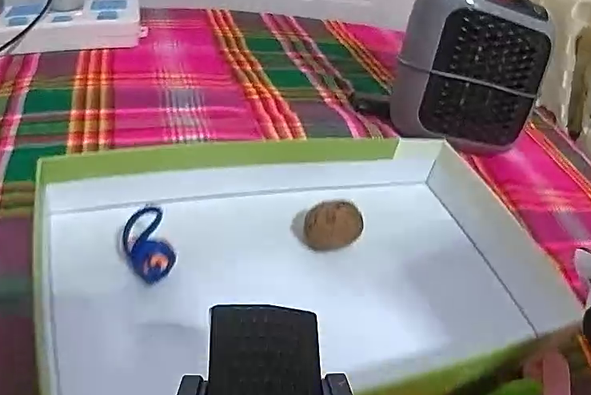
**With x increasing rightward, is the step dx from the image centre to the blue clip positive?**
No.

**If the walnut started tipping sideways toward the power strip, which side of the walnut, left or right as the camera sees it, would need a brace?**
Left.

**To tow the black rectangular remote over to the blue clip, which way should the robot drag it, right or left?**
Left.

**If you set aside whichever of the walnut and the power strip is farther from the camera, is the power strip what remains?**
No.

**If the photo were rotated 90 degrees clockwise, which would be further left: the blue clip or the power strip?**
The blue clip.

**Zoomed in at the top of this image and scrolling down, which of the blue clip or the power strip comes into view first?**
The power strip.

